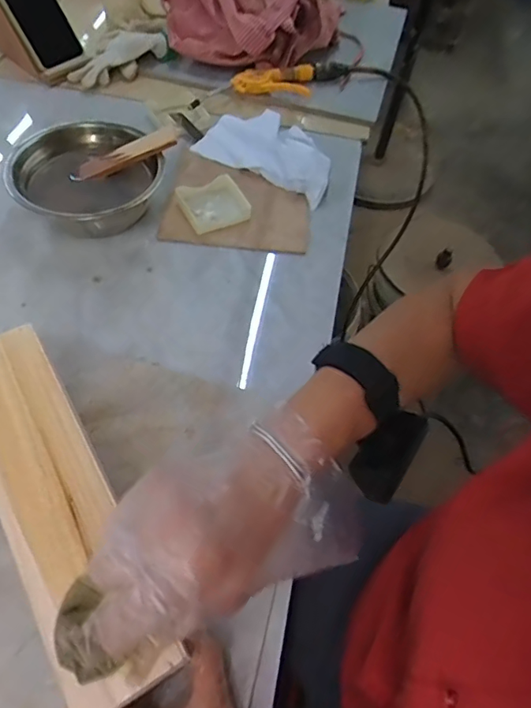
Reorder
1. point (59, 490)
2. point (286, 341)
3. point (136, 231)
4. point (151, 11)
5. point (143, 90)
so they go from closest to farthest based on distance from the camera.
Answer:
point (59, 490) < point (286, 341) < point (136, 231) < point (143, 90) < point (151, 11)

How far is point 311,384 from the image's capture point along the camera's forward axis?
333 mm

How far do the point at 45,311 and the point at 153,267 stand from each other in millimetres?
128

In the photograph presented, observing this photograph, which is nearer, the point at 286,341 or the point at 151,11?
the point at 286,341

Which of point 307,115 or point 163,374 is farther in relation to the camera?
point 307,115

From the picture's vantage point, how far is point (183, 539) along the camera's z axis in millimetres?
245

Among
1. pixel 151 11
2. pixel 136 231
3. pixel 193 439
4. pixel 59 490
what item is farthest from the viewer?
pixel 151 11

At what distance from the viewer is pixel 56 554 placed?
0.30 meters

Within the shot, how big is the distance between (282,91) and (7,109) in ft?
1.36

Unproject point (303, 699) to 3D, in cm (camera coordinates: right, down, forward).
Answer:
(3.5, 31.7, 45.7)

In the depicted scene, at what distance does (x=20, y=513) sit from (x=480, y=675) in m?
0.28

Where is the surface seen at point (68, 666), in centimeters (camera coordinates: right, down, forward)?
(-10.5, 16.7, 26.7)

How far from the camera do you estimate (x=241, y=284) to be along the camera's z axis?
22.89 inches

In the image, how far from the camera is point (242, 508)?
0.26 meters

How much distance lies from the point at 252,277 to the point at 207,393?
0.17 meters

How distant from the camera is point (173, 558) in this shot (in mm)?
240

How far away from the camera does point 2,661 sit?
13.93 inches

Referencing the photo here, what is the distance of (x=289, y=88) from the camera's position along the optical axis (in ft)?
2.55

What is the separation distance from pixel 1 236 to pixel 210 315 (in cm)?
27.5

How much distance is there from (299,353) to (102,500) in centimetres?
26.3

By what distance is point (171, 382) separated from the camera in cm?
49.0

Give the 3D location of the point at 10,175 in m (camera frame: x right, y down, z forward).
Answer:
(-0.291, -0.204, 0.569)
